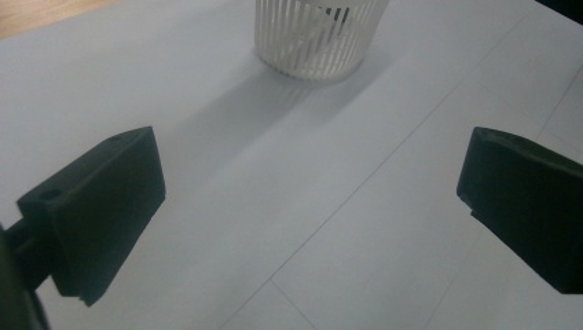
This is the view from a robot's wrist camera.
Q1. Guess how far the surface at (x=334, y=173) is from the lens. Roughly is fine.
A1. 9 inches

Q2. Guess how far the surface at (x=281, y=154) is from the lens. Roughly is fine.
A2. 9 inches

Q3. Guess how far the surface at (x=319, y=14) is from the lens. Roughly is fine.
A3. 8 inches

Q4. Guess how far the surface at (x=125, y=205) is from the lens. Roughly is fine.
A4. 3 inches

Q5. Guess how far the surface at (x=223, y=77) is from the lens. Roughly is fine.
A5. 11 inches

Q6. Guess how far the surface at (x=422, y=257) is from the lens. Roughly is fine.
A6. 9 inches

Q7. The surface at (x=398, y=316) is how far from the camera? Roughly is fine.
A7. 8 inches

